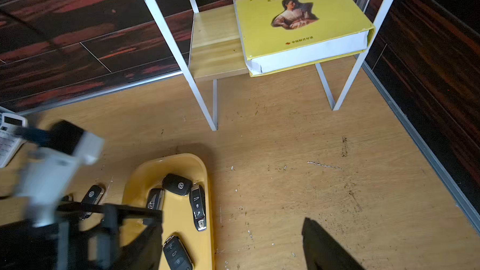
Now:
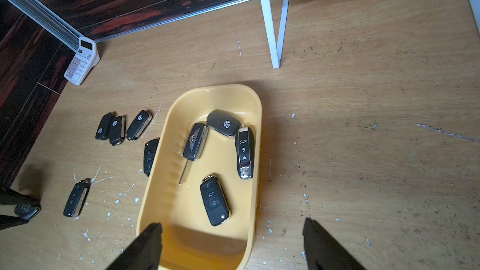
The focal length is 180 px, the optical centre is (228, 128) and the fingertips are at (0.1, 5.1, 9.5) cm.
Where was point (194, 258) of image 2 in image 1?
out of view
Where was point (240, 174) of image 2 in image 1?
[198, 227]
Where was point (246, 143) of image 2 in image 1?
[199, 199]
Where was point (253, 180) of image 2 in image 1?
[208, 230]
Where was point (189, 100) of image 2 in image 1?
[143, 171]
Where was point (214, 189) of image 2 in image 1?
[176, 248]
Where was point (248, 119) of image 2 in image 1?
[198, 177]
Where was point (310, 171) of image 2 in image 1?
[249, 210]
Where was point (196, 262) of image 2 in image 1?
out of view
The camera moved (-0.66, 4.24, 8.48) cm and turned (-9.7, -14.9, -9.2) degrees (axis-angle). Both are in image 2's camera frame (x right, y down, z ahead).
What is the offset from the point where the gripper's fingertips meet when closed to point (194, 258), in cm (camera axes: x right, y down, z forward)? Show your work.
In image 1: out of view, so can't triangulate
Depth ≈ 25.1 cm
Right of the camera ≈ -4.7 cm
Down from the camera ≈ 16.9 cm
Offset = (right, down, depth) − fingertips = (-4.7, 16.9, 25.1) − (0.1, 5.1, 9.5) = (-4.8, 11.8, 15.6) cm
Would closing now pinch that exact spot? no
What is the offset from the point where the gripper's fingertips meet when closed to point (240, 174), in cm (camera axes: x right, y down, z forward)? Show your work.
In image 1: (198, 227)
Lens distortion: small, but non-square pixels can throw off triangulation
Depth ≈ 28.0 cm
Right of the camera ≈ 2.0 cm
Down from the camera ≈ 6.6 cm
Offset = (right, down, depth) − fingertips = (2.0, 6.6, 28.0) − (0.1, 5.1, 9.5) = (1.9, 1.5, 18.5) cm
Would closing now pinch that exact spot? no
